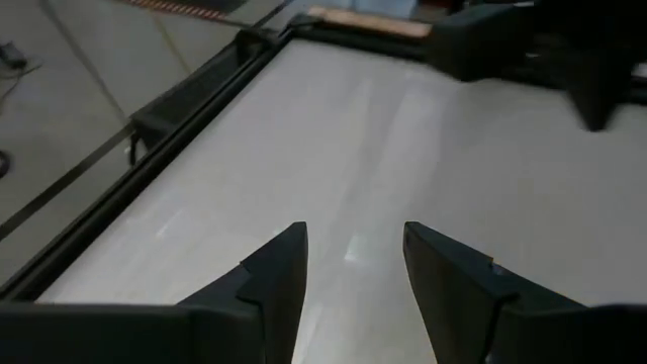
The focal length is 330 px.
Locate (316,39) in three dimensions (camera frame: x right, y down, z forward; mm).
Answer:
(-18, -279, 628)

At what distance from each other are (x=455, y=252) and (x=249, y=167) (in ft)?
1.15

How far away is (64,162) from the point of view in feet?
5.28

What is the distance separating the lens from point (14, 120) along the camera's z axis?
1.83 metres

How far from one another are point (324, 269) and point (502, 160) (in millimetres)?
281

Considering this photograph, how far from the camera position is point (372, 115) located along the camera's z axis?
0.48 metres

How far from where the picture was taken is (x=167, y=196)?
37.1 cm

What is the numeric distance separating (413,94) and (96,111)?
202.5cm

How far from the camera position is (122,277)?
0.998ft

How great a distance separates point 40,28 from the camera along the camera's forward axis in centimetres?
254.6

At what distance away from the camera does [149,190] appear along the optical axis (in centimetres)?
37.6

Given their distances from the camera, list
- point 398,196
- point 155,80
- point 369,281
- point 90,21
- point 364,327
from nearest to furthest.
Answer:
point 364,327, point 369,281, point 398,196, point 155,80, point 90,21

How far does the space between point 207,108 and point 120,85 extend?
1980mm

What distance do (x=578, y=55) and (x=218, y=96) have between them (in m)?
0.43

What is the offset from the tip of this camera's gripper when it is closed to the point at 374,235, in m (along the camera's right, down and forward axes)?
(0.040, 0.033, 0.233)

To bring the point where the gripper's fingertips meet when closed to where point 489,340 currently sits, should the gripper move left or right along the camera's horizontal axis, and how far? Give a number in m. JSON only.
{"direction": "right", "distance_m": 0.021}

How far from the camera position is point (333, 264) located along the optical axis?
0.32 meters

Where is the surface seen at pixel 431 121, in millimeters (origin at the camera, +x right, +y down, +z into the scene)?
(152, -92, 474)

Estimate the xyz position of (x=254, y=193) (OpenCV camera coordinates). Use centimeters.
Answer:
(-8.3, 1.0, 37.6)

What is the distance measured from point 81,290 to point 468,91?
0.57 m

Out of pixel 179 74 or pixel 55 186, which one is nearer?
pixel 55 186

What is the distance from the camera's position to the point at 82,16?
2.67 meters

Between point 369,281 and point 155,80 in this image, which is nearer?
point 369,281

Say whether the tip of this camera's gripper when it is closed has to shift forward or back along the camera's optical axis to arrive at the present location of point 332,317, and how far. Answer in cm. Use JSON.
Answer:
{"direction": "forward", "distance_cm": 17.5}

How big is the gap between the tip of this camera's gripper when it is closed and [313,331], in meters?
0.20

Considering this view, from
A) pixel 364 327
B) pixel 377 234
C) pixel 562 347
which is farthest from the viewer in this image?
pixel 377 234

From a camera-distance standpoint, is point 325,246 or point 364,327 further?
point 325,246
